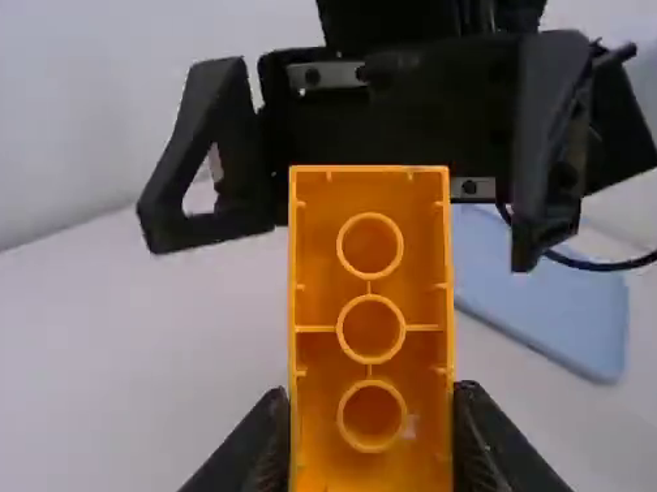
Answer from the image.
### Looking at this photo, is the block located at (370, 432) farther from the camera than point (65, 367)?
no

